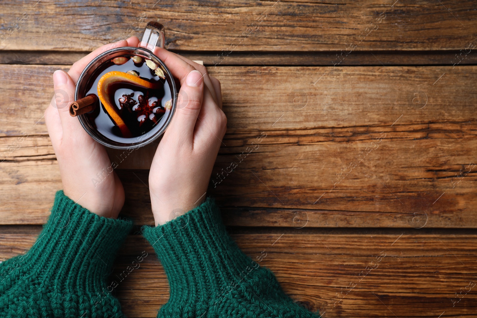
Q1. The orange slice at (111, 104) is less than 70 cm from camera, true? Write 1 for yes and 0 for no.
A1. 1

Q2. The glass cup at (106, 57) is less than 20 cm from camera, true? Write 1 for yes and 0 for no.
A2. 0

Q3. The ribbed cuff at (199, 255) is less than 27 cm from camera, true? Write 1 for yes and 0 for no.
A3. 0

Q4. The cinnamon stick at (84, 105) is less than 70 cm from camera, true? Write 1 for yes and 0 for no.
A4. 1

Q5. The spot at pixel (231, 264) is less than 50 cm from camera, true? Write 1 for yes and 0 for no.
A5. 1

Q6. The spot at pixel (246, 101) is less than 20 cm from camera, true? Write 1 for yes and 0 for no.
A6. 0

